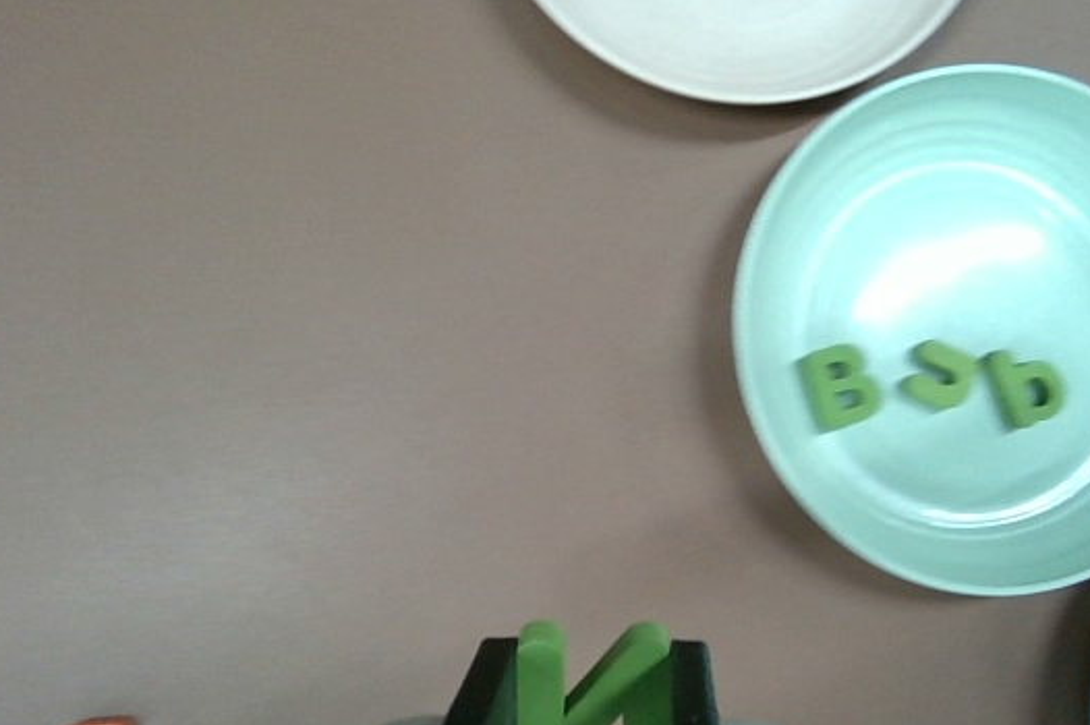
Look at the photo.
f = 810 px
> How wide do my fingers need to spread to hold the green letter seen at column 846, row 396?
2.3 cm
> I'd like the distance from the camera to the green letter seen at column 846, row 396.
31.2 cm
